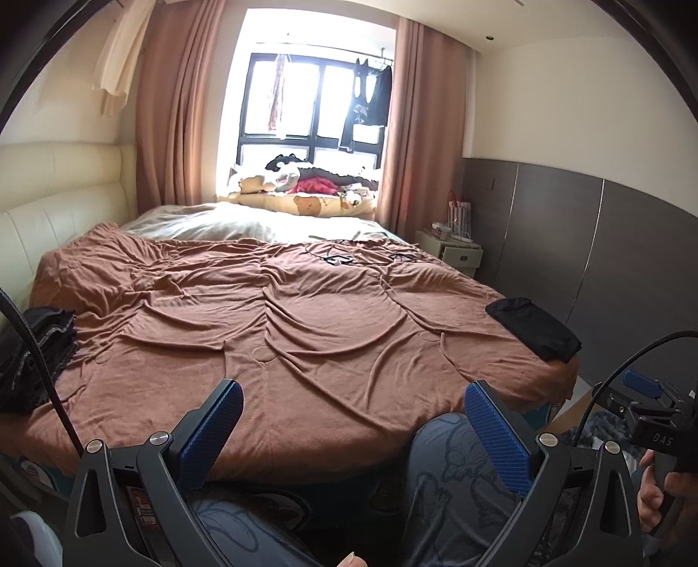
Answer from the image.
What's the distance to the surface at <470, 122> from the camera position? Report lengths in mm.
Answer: 1756
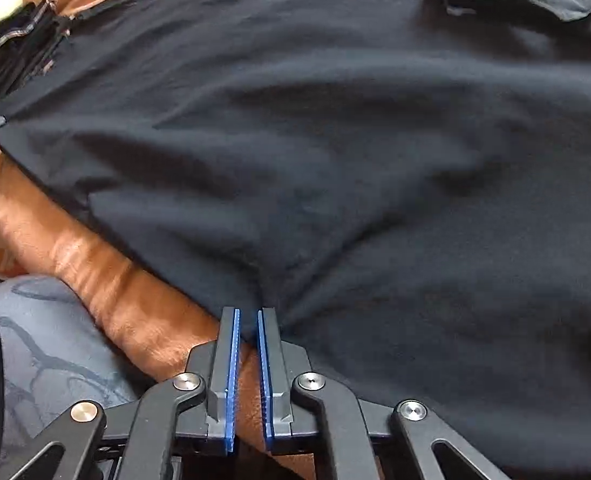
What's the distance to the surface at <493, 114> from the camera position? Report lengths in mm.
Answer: 120
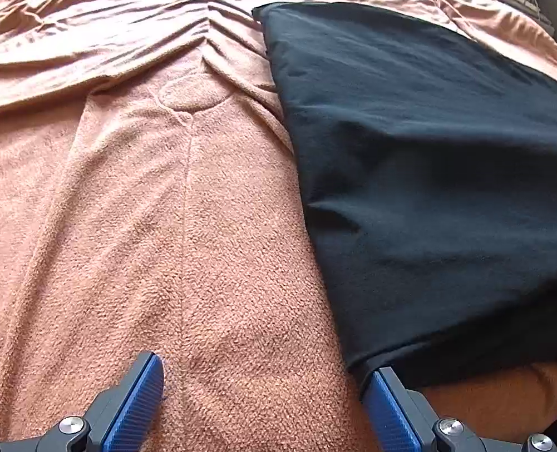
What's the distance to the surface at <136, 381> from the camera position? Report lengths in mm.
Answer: 91
